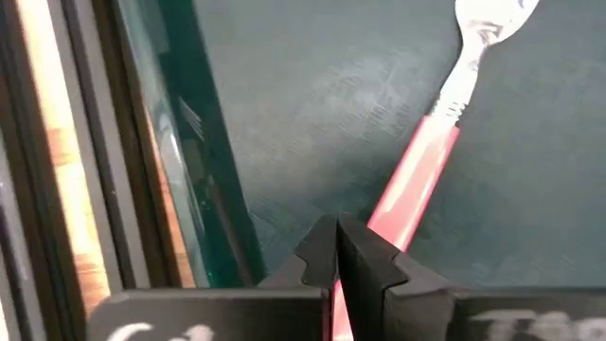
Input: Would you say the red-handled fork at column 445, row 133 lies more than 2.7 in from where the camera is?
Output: yes
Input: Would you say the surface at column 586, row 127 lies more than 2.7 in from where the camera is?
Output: yes
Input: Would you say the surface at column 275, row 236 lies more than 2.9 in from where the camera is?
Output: yes
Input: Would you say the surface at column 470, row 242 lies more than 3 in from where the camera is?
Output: yes
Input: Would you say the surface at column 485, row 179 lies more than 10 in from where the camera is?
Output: no
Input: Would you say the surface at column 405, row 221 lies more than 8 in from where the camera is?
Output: no
